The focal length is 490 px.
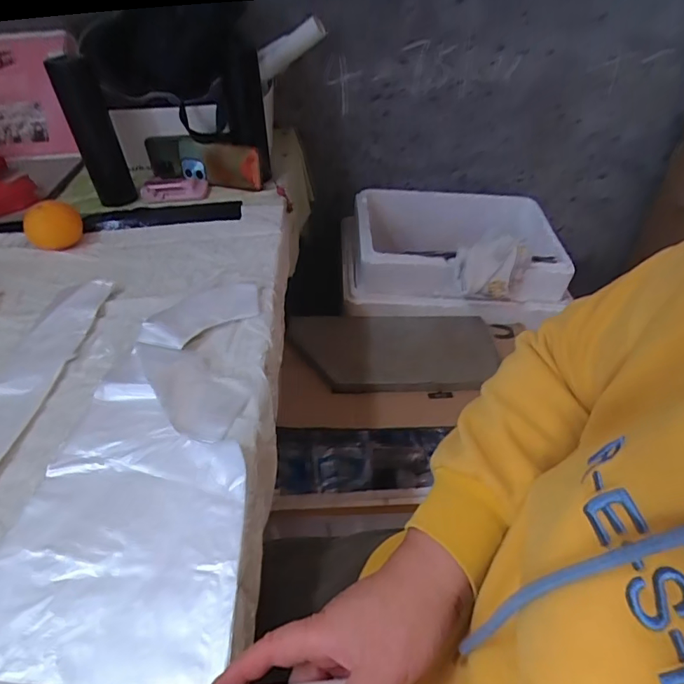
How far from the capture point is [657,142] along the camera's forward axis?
1.080 m

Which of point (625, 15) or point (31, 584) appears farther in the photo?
point (625, 15)

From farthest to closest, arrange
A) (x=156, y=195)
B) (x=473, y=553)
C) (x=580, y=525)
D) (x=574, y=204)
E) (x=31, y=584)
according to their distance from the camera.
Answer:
(x=574, y=204) > (x=156, y=195) > (x=31, y=584) > (x=473, y=553) > (x=580, y=525)

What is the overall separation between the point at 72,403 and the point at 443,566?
41.2cm

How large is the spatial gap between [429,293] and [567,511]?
764mm

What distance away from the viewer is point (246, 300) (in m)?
0.612

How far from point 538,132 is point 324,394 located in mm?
740

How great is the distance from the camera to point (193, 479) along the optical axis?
1.422 ft

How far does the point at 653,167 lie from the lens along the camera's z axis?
112.5cm

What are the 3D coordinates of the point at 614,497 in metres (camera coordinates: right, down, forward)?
(0.112, 0.064, 0.200)

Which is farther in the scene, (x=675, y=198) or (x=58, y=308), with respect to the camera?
(x=675, y=198)

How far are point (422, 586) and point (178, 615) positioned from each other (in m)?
0.187

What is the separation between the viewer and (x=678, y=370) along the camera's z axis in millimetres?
226

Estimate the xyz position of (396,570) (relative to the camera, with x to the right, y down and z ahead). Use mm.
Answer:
(35, 147, 314)

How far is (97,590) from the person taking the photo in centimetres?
37.1

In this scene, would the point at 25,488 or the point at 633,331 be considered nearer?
the point at 633,331

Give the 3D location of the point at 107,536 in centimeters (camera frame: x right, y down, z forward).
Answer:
(-19.3, 16.0, 40.0)

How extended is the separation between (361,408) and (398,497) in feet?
0.553

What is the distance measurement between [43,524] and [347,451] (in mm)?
476

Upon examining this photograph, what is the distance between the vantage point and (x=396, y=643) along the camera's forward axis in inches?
10.94

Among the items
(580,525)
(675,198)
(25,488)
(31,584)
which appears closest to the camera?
(580,525)

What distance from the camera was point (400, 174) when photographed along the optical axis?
42.38 inches

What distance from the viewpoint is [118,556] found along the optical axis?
38.8 centimetres
